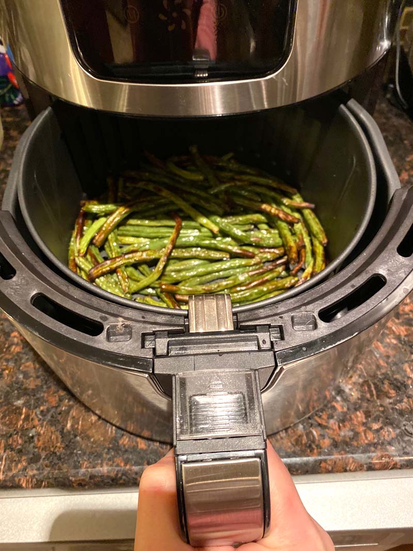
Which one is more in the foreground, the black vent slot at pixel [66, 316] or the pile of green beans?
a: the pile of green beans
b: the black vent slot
b
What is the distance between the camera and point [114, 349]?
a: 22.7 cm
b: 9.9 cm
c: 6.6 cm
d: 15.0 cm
a
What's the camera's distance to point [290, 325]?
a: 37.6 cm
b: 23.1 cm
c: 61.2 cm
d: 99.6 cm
b
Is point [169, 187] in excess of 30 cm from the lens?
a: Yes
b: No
a
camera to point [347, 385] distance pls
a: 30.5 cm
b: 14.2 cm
a
